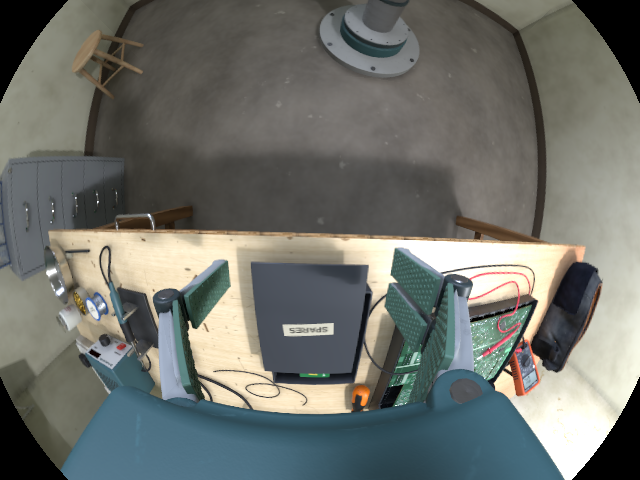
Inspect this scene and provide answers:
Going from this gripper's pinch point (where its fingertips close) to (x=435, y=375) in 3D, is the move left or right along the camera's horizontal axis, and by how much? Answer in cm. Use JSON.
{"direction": "right", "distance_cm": 4.8}

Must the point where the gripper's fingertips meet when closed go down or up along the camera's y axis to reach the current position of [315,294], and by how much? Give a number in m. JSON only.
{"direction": "down", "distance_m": 0.024}

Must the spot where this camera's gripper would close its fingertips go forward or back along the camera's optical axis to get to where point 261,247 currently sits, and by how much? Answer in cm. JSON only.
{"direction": "forward", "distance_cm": 6.5}

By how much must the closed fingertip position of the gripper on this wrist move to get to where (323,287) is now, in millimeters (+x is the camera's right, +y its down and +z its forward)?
(12, 16, 48)

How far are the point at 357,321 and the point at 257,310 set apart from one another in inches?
4.64

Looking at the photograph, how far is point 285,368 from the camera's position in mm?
251

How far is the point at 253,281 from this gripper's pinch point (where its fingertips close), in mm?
77

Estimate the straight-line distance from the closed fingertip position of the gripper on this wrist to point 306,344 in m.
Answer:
0.12

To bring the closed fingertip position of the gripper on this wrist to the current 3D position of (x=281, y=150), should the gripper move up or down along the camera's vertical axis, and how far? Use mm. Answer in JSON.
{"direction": "up", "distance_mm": 453}

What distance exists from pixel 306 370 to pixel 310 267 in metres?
0.16

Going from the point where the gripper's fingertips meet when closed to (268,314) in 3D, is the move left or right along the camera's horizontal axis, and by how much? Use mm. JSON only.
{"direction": "left", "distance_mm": 51}

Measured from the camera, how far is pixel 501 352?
291 mm

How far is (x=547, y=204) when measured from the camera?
0.90 metres

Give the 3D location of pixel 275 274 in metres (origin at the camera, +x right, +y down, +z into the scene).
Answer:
(-0.047, 0.036, 0.214)

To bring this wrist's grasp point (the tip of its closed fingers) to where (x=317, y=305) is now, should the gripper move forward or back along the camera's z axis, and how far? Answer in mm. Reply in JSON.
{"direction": "forward", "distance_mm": 54}

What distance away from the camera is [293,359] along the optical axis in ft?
0.81

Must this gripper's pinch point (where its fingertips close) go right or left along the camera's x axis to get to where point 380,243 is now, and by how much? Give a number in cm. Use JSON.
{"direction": "right", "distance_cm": 8.1}

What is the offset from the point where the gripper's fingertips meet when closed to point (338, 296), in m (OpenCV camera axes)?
(0.029, 0.027, 0.052)

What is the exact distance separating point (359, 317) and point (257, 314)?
0.392 feet

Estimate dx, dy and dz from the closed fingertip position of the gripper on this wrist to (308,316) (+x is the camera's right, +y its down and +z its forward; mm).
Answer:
(-4, 53, 57)
